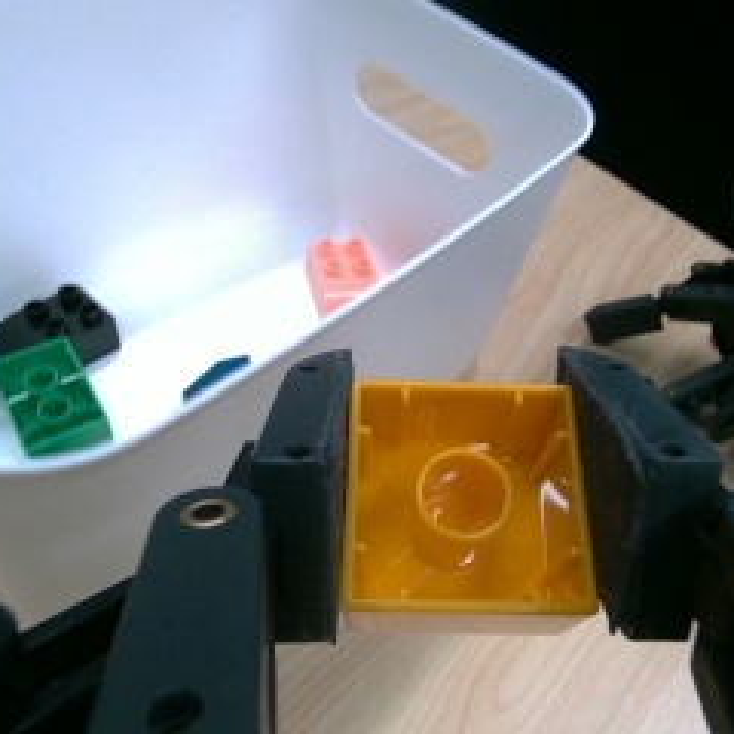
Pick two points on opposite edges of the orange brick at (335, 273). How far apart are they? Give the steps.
Real span ≈ 3.6 cm
Edges: (309, 282), (373, 261)
Span in the image = sqrt((373 - 309)^2 + (282 - 261)^2) = 67 px
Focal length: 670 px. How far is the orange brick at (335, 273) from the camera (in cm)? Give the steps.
Distance from the camera = focal length * real span / span in the image = 670 * 3.6 / 67 = 36.0 cm
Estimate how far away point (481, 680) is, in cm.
25.8
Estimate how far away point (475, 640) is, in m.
0.267
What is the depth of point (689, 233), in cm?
49.1
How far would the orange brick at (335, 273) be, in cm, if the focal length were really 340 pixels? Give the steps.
Distance from the camera = focal length * real span / span in the image = 340 * 3.6 / 67 = 18.3 cm
